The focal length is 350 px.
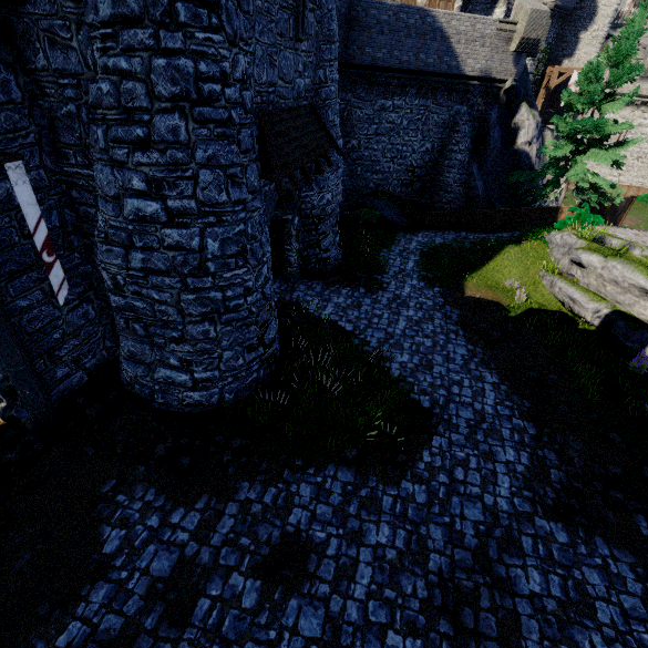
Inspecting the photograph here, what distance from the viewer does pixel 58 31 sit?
6.02 m

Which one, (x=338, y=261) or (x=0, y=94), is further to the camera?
(x=338, y=261)

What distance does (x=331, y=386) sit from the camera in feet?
33.7

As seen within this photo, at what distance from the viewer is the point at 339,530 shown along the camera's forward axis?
715 centimetres

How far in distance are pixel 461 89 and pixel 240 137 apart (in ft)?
64.7

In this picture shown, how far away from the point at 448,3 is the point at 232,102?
22820 mm

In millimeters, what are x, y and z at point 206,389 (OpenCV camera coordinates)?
(-3009, 1662, 9033)

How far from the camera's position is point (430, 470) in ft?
27.5

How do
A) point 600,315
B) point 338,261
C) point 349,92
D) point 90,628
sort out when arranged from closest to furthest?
1. point 90,628
2. point 600,315
3. point 338,261
4. point 349,92

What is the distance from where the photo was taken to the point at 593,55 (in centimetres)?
3530

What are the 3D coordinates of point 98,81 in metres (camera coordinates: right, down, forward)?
(-4.02, -4.32, 6.15)

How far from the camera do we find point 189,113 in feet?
20.3

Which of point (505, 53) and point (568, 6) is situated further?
point (568, 6)

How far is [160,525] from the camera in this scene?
272 inches

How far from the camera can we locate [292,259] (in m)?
14.6

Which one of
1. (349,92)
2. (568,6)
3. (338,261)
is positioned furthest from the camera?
(568,6)

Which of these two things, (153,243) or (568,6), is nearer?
(153,243)

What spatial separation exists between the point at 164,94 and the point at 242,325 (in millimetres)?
4826

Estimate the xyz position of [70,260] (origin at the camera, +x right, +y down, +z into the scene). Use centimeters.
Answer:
(-607, -151, 833)

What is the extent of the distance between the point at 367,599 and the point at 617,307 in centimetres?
1316

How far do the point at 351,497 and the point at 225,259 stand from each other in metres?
5.79

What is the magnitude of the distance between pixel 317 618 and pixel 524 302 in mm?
13863

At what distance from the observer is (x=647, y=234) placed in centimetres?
1854
